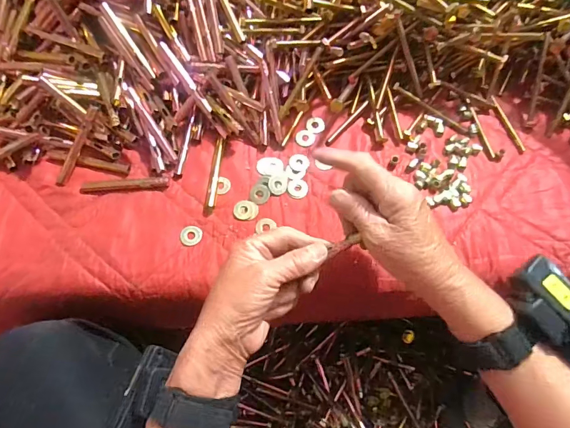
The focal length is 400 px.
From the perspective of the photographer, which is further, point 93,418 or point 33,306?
point 33,306

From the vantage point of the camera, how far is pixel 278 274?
12.32 inches

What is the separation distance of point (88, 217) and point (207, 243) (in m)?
0.12

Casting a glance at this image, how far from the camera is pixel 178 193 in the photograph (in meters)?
0.43

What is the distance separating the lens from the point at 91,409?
1.132 feet

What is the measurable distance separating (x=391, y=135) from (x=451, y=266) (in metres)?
0.22

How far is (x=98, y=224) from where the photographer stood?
1.361ft

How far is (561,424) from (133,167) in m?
0.44

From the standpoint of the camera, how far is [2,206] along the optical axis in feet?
1.38

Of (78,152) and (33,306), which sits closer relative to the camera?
(33,306)

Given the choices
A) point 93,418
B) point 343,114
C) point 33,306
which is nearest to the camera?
point 93,418

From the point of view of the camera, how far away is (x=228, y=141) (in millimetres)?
454

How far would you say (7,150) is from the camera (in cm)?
42.6

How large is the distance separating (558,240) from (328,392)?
1.204ft

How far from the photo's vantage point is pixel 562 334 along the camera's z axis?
276 mm

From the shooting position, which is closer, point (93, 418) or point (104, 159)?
point (93, 418)

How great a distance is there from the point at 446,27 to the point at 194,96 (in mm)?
281

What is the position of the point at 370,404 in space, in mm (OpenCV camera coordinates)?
(126, 280, 590)

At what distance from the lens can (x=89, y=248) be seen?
0.40 m

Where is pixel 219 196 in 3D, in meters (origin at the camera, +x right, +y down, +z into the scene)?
(-0.070, -0.019, 0.432)

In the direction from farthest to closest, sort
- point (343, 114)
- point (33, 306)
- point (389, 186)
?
point (343, 114) > point (33, 306) > point (389, 186)

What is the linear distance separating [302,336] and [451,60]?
44.4 cm

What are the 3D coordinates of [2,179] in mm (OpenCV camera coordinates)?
(-298, -36, 432)
